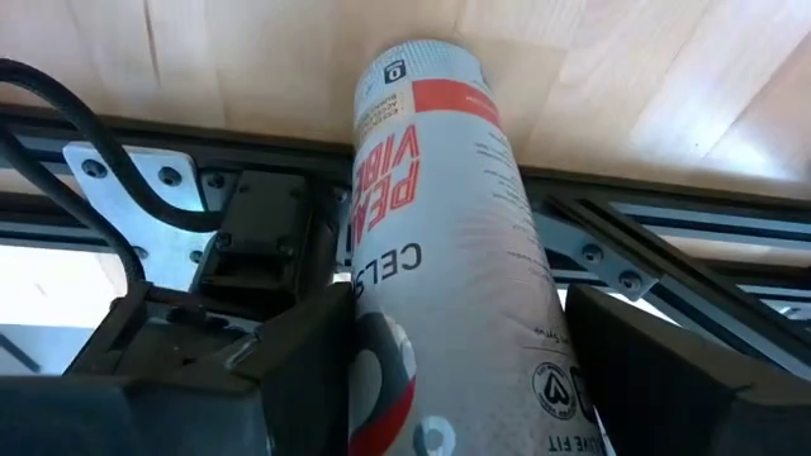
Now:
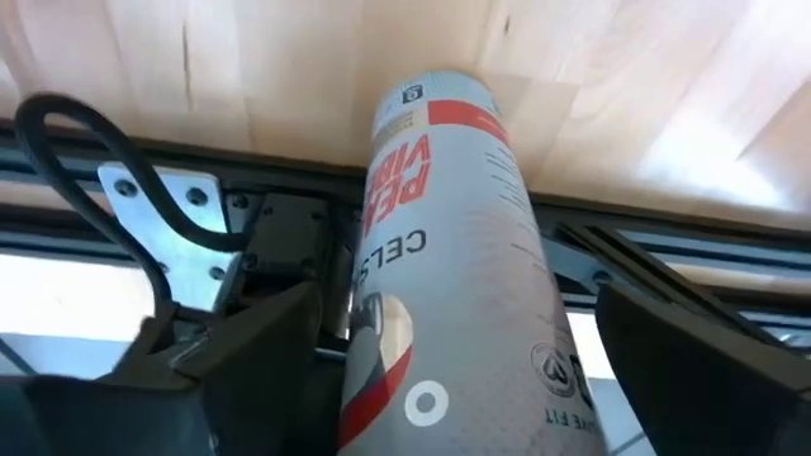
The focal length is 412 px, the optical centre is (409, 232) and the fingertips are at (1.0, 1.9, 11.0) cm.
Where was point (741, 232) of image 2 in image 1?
[734, 201]
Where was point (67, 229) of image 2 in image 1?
[36, 214]
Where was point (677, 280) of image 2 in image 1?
[671, 253]
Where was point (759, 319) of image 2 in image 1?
[757, 292]
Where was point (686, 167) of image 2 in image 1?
[677, 138]
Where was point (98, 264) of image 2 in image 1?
[72, 250]
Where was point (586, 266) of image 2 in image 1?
[576, 241]
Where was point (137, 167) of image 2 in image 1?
[107, 148]
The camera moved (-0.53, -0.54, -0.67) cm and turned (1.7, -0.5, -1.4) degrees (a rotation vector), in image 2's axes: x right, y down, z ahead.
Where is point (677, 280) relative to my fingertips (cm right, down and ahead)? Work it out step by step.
In image 1: (671, 253)
Lens distortion: small
Corrected for the turn = (671, 253) rotated by (-1.7, 0.5, 1.4) degrees = (676, 272)
Shift in y = 272 - 280 = -8 px, too small to triangulate
Depth by eye: about 18.6 cm
Right of the camera: about 12.3 cm
Down from the camera: about 2.2 cm
Offset = (right, down, depth) - fingertips = (12.3, 2.2, 18.6) - (1.0, 1.9, 11.0) = (11.3, 0.3, 7.6) cm
If I closed now, would that point be between the fingertips? no
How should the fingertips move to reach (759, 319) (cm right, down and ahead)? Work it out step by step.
In image 1: (757, 292)
Lens distortion: small
Corrected for the turn = (757, 292) rotated by (-1.7, 0.5, 1.4) degrees = (763, 314)
Shift in y = 314 - 319 = -5 px, too small to triangulate
Depth by eye: about 25.8 cm
Right of the camera: about 22.3 cm
Down from the camera: about 5.6 cm
Offset = (right, down, depth) - fingertips = (22.3, 5.6, 25.8) - (1.0, 1.9, 11.0) = (21.3, 3.7, 14.8) cm
If I closed now, would that point be between the fingertips? no
